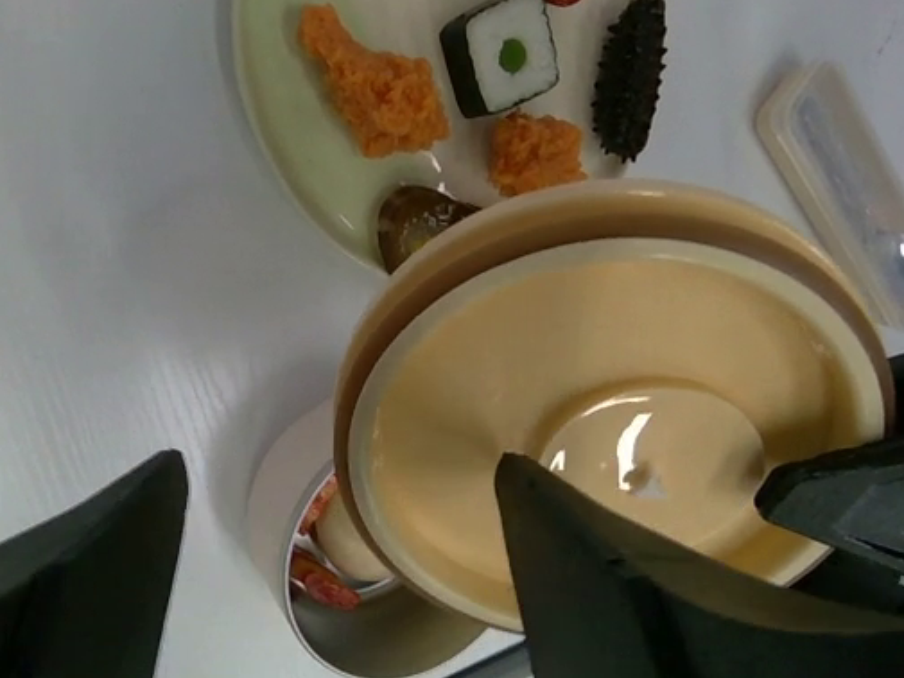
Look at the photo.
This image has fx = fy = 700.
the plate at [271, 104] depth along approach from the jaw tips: 18 centimeters
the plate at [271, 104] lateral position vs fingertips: left: 3 centimeters
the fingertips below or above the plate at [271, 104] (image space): below
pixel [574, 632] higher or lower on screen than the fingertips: lower
